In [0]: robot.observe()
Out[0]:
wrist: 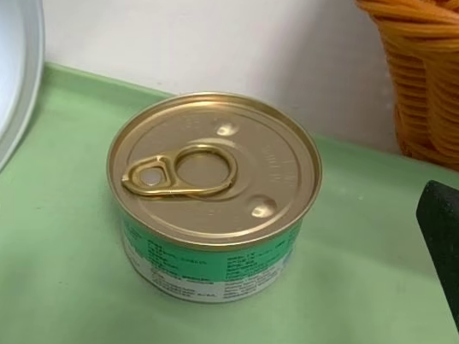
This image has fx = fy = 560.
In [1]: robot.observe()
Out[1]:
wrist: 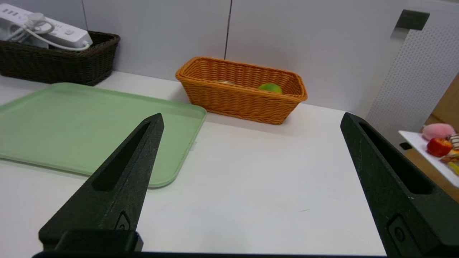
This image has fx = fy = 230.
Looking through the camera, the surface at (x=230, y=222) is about 0.306 meters away.
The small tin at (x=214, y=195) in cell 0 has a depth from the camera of 0.169 meters.
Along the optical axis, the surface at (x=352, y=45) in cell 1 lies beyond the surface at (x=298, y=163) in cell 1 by 0.152 meters.
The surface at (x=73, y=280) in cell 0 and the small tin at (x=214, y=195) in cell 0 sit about 0.068 meters from each other.
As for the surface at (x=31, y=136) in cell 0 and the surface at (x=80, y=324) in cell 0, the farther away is the surface at (x=31, y=136) in cell 0.
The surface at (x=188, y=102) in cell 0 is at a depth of 0.191 meters.
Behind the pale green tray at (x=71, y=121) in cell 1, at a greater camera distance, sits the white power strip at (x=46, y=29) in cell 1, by 0.080 meters.
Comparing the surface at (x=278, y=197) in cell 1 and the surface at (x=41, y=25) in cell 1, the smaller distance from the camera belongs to the surface at (x=278, y=197) in cell 1.
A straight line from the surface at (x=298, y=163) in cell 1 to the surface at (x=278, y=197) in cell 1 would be 0.109 meters long.
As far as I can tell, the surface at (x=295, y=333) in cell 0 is 0.192 meters from the camera.
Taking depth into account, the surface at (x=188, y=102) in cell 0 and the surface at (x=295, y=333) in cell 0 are 0.087 meters apart.
